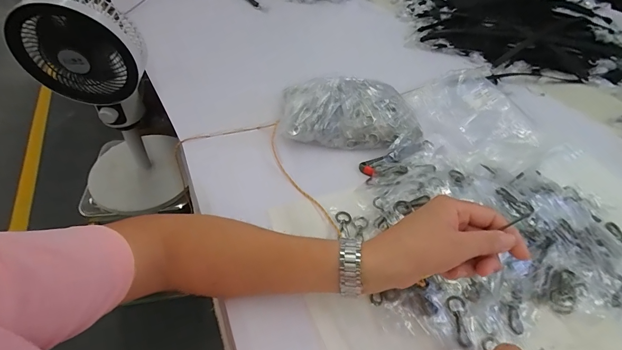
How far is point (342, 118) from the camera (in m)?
0.557
